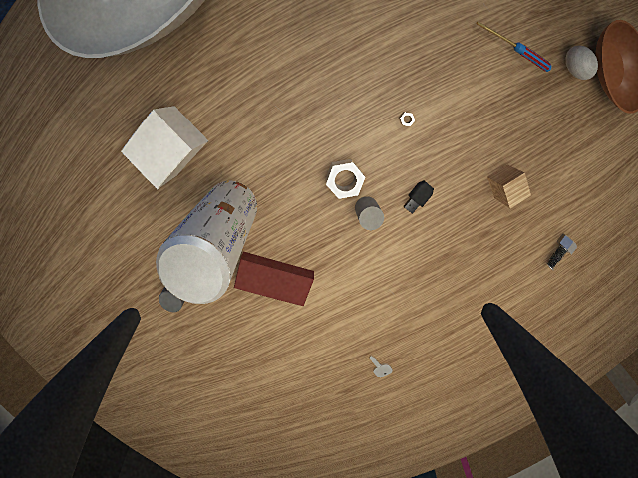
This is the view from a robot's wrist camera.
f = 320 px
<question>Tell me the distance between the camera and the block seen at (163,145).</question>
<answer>0.238 m</answer>
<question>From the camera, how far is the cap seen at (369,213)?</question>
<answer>0.292 m</answer>
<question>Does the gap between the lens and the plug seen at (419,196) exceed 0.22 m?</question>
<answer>yes</answer>
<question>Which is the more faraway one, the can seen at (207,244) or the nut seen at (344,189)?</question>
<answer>the nut</answer>
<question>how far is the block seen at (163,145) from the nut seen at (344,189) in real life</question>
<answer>0.169 m</answer>
